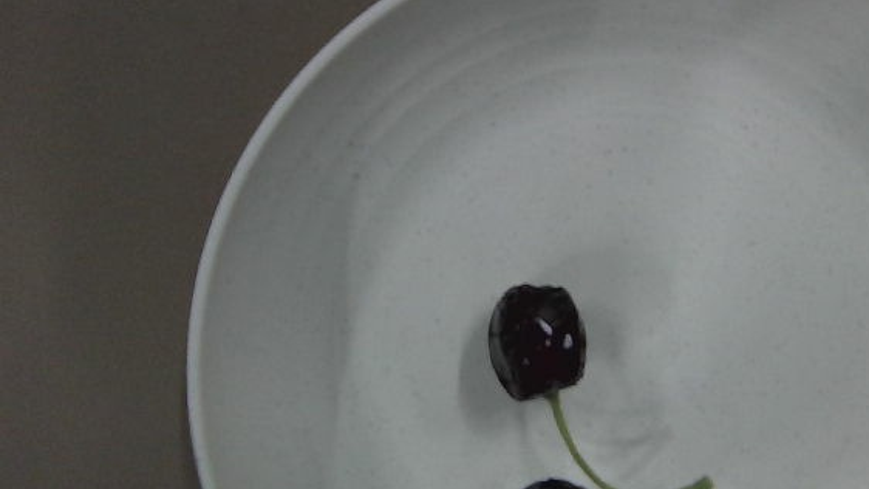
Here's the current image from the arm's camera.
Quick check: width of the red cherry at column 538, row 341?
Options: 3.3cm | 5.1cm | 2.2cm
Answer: 2.2cm
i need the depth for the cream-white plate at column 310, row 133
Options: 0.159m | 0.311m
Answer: 0.159m
